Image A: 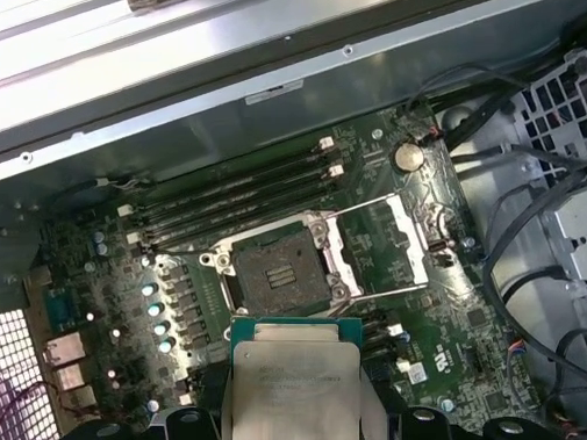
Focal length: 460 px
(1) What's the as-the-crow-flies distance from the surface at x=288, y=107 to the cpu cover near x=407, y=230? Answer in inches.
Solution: 5.2 in
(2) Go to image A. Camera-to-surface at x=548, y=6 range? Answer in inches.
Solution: 9.0 in
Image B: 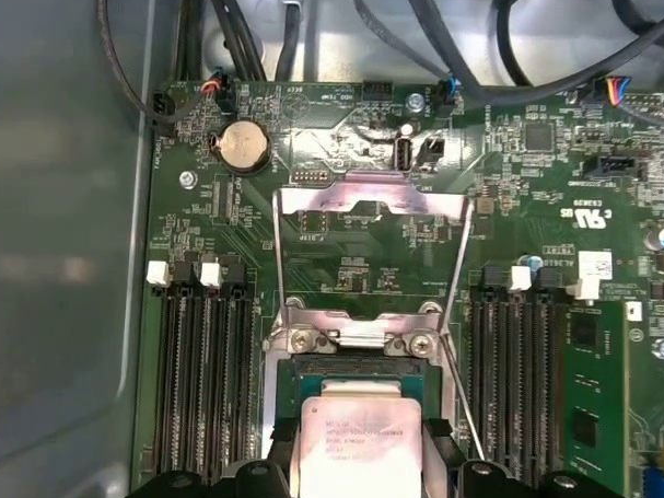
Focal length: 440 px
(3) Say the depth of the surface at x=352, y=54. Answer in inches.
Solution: 7.7 in
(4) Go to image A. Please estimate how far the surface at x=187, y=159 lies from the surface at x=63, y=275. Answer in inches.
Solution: 4.8 in
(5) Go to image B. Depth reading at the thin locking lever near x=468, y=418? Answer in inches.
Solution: 6.6 in
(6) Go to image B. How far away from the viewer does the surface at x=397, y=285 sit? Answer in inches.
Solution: 6.9 in
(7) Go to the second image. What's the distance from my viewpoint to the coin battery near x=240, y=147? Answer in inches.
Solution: 6.9 in
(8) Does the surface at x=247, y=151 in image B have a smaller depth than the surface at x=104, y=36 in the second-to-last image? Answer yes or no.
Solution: yes
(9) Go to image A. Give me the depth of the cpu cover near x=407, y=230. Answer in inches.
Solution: 13.2 in
